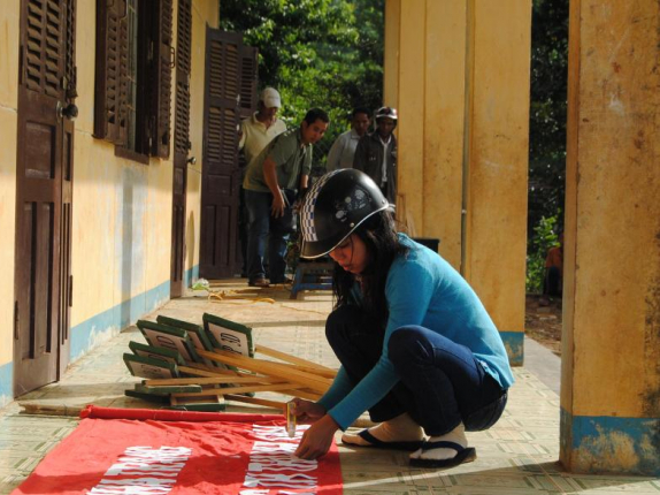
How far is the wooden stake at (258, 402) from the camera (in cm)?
521.9
